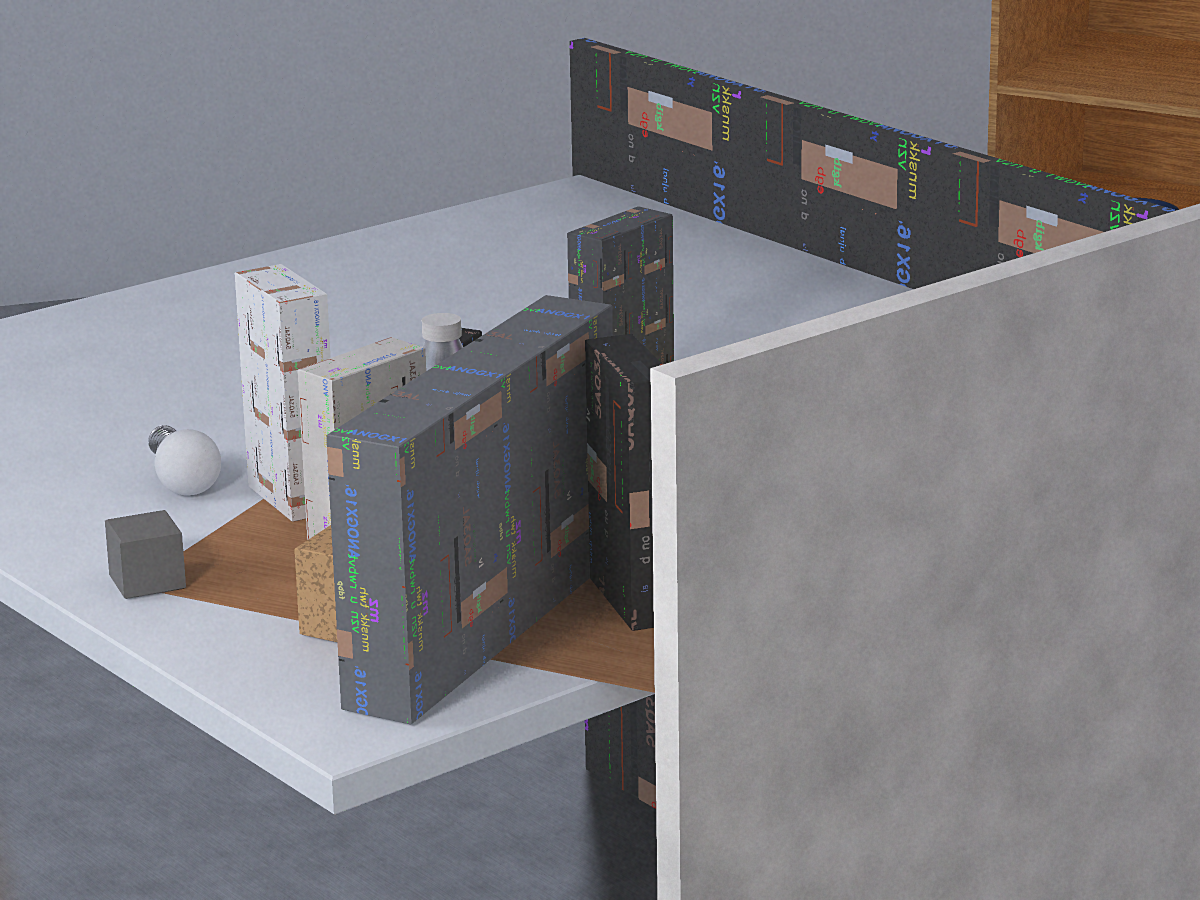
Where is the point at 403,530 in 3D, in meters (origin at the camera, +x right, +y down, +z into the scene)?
(-0.129, 0.053, 2.054)

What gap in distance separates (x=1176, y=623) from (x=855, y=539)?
1.011 ft

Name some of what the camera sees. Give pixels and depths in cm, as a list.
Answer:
- box (461,509): 212.3 cm
- cube (145,554): 229.8 cm

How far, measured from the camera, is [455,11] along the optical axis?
5139mm

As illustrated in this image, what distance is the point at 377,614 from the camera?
6.847 feet

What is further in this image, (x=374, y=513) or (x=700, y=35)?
(x=700, y=35)

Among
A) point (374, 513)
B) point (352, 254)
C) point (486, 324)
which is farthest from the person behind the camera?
point (352, 254)

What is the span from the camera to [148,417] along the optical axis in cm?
265.6

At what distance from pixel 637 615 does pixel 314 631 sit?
0.230 m

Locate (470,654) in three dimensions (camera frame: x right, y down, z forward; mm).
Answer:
(-89, 141, 2168)

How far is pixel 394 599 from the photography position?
207.6 cm

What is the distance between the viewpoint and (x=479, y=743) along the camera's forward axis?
2116mm

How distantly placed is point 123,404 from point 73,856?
871 millimetres

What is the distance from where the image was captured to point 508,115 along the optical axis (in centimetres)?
522.7

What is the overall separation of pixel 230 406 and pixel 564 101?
263.8cm

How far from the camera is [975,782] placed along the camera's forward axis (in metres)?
1.881

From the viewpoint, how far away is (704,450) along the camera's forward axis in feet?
5.441

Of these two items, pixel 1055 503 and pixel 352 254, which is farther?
pixel 352 254
